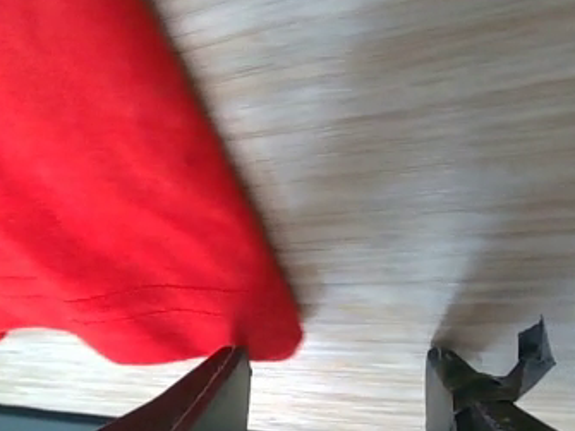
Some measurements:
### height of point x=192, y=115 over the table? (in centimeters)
0.0 cm.

